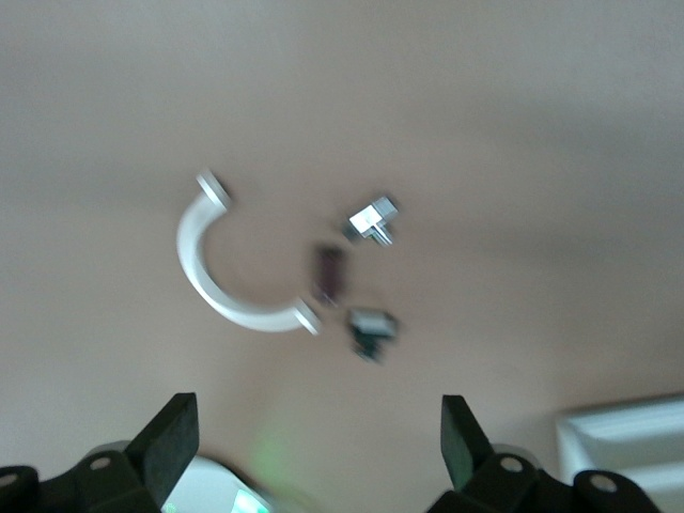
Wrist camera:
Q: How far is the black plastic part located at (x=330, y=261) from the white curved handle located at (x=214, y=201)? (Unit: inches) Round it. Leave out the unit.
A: 5
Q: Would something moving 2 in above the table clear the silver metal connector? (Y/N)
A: Y
